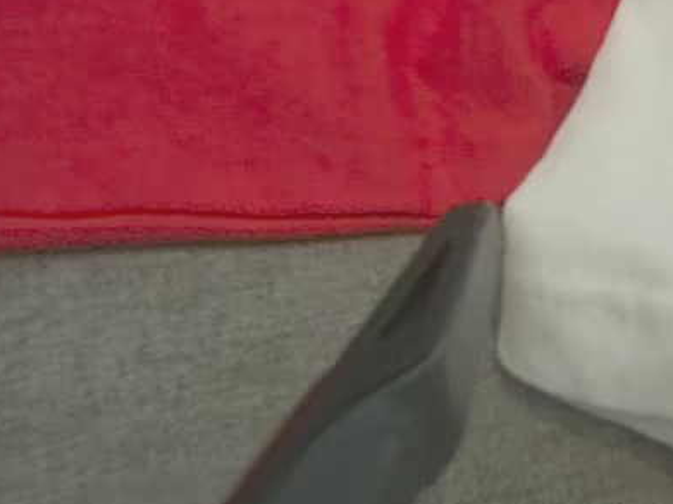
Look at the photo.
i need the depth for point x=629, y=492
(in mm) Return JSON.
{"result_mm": 118}

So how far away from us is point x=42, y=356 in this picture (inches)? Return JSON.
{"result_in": 5.0}

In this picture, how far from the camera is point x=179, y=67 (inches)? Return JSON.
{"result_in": 5.4}

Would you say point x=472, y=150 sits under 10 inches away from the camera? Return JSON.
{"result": true}

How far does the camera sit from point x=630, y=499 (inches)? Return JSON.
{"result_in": 4.6}

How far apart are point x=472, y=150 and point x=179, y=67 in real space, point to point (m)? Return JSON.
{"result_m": 0.044}

